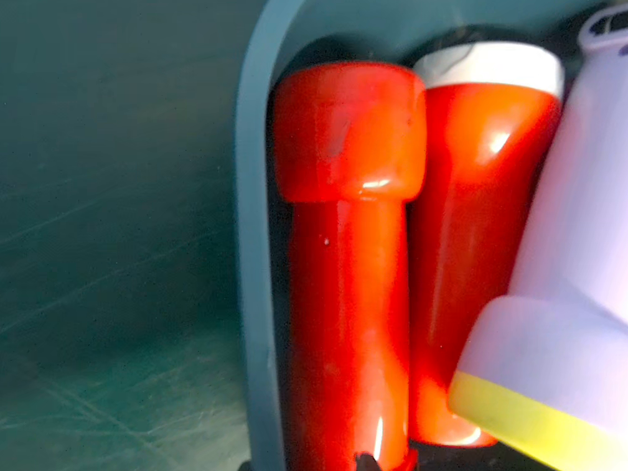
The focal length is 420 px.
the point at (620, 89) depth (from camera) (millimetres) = 119
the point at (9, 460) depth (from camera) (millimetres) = 122
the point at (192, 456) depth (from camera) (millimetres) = 137
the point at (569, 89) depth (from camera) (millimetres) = 141
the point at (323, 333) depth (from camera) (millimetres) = 113
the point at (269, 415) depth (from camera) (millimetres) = 80
